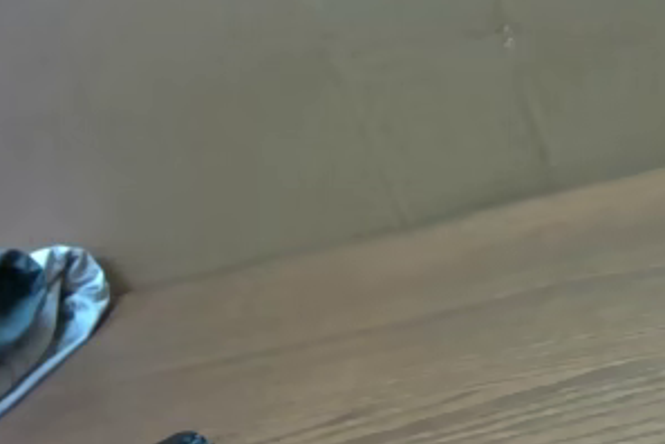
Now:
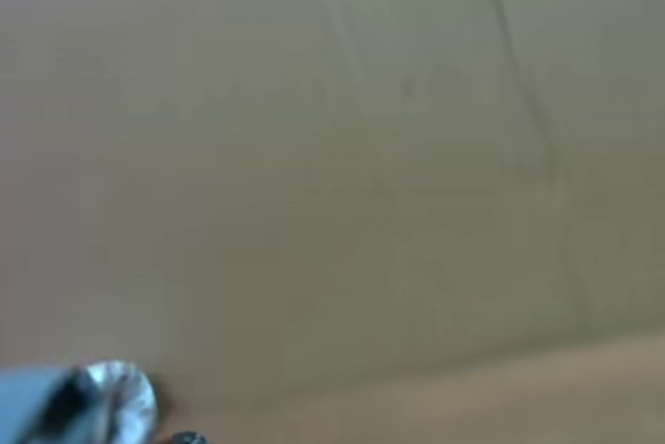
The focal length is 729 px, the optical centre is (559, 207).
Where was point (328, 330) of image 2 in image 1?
[279, 200]
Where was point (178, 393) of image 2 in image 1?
[132, 276]
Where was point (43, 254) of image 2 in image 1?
out of view
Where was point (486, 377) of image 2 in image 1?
[446, 237]
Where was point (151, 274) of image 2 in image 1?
[84, 152]
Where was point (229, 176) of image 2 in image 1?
[152, 38]
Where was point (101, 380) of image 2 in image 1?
[46, 264]
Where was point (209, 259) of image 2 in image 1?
[143, 131]
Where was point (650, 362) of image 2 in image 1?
[612, 210]
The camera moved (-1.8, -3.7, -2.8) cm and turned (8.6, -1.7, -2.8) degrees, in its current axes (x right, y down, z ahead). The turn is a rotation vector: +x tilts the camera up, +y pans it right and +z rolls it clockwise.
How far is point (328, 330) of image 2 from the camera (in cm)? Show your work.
Same point in image 1: (279, 200)
Lens distortion: small
Without the rotation = (279, 200) rotated by (-8.6, 1.7, 2.8) degrees = (299, 296)
Parallax in y = 296 - 330 = -34 px
Pixels from centre = 296 - 207 = 89 px
Depth = (focal length * move down - pixels from centre * move ahead) / parallax = (729 * (-3.7) - 89 * (-2.8)) / (-34) = (-2697.3 - (-249.2)) / (-34) = -2448.1 / (-34) = 72.0 cm
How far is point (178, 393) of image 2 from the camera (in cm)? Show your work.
Same point in image 1: (132, 276)
Lens distortion: small
Without the rotation = (132, 276) rotated by (-8.6, 1.7, 2.8) degrees = (145, 366)
Parallax in x = 145 - 178 = -33 px
Pixels from centre = 145 - 559 = -414 px
Depth = (focal length * move right - pixels from centre * move ahead) / parallax = (729 * (-1.8) - (-414) * (-2.8)) / (-33) = (-1312.2 - 1159.2) / (-33) = -2471.4 / (-33) = 74.9 cm
